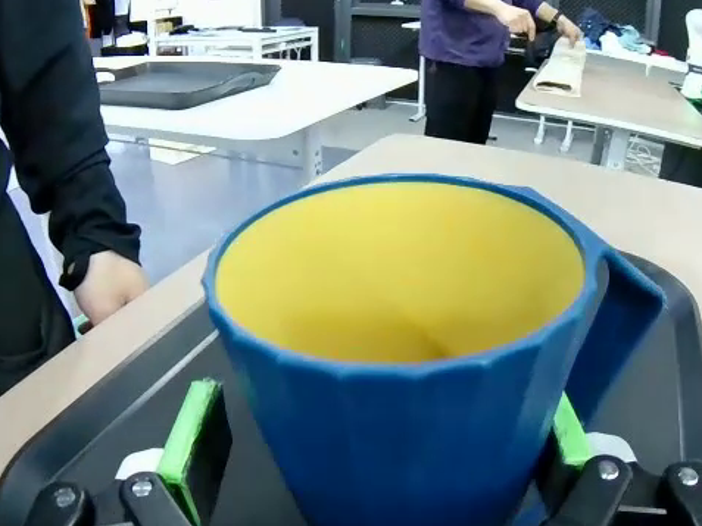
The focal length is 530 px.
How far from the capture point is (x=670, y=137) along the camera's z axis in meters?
1.173

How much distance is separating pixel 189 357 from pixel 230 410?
4.5cm

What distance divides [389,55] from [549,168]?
439.2cm

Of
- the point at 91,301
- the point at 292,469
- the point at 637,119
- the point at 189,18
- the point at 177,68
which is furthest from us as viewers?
the point at 189,18

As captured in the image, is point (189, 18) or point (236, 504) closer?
point (236, 504)

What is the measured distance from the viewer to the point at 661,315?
28.6 centimetres

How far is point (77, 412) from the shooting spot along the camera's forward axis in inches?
8.19

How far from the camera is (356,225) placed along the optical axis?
0.435 feet

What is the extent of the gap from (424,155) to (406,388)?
1.662 feet

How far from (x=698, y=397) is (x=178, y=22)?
4.367 meters

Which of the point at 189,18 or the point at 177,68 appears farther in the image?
the point at 189,18

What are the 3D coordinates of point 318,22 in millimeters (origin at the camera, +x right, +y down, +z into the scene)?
(-329, -2318, 4790)

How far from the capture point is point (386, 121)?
13.364 ft

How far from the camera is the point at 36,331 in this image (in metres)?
0.295

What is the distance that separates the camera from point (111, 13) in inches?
180.81

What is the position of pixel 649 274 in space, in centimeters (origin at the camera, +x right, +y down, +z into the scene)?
(19.3, 0.9, 30.9)

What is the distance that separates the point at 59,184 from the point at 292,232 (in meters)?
0.285

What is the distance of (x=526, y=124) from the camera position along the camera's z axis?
400.5 cm

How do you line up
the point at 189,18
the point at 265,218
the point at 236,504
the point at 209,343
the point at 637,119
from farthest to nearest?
the point at 189,18 → the point at 637,119 → the point at 209,343 → the point at 236,504 → the point at 265,218

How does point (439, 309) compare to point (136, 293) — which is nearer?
point (439, 309)

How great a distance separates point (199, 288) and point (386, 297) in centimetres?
21.5

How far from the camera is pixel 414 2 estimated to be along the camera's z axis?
4261mm

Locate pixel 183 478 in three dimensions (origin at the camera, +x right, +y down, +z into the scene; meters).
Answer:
(-0.034, 0.044, 0.098)
